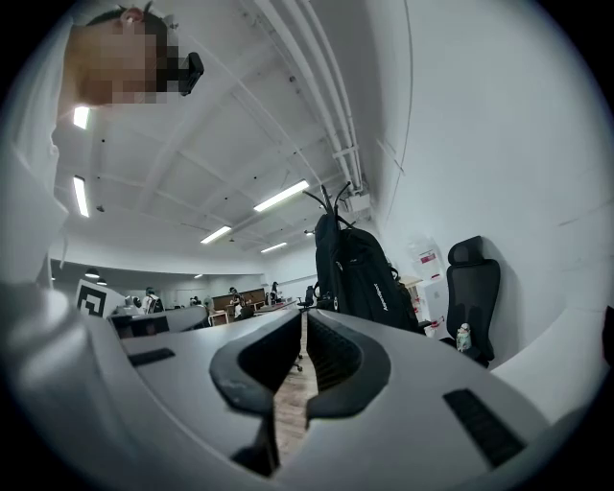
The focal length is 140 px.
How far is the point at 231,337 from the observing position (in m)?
0.063

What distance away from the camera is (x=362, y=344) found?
60 millimetres

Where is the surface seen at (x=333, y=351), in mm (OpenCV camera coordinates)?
(16, 67, 75)

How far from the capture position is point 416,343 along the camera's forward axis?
5.2 cm

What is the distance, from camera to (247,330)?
0.233 ft

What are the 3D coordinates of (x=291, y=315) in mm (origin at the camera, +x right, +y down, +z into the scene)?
(-11, 51, 92)

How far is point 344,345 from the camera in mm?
68

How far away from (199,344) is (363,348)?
80 mm

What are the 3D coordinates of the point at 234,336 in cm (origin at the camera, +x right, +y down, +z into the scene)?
(-3.9, 5.1, 6.4)

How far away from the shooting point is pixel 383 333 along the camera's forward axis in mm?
65

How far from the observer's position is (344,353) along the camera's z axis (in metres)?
0.067

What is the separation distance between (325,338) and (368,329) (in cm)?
2.7

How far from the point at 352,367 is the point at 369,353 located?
1.8 cm

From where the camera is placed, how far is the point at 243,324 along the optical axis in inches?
3.07

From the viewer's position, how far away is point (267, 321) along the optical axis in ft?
0.273
